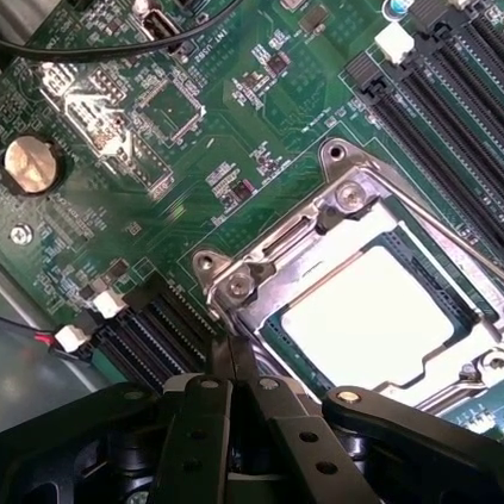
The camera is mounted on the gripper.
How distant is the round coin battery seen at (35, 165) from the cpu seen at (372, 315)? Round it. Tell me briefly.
approx 0.12 metres
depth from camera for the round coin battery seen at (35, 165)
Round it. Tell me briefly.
0.16 metres or so.
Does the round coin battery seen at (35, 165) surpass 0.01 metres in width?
yes
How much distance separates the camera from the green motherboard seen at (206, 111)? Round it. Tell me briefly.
Roughly 0.15 metres from the viewpoint.
